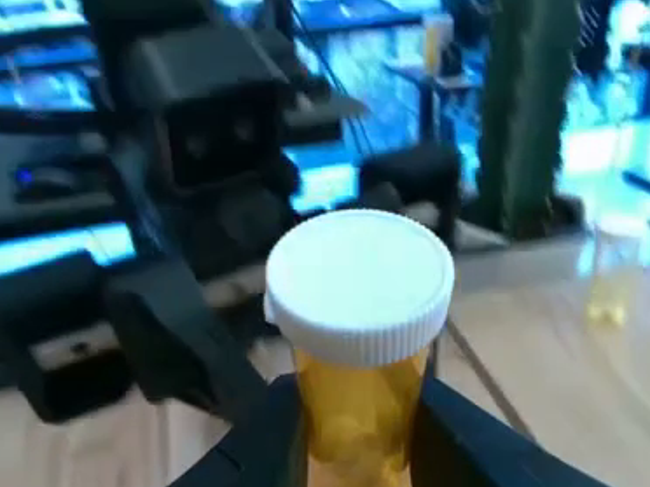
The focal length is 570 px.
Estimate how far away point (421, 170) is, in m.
0.237
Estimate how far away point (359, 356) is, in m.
0.076
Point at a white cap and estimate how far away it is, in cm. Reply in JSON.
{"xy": [360, 264], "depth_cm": 8.0}
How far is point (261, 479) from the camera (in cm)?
6.6
